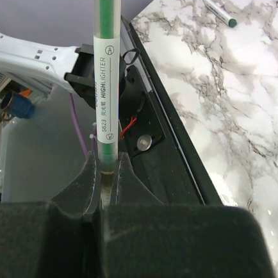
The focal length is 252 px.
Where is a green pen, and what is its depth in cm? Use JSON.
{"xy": [107, 85], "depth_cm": 10.3}
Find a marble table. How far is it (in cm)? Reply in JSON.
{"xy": [261, 105], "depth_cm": 32.8}
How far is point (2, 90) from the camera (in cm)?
235.4
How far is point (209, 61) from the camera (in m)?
0.411
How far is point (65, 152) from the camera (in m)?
0.568
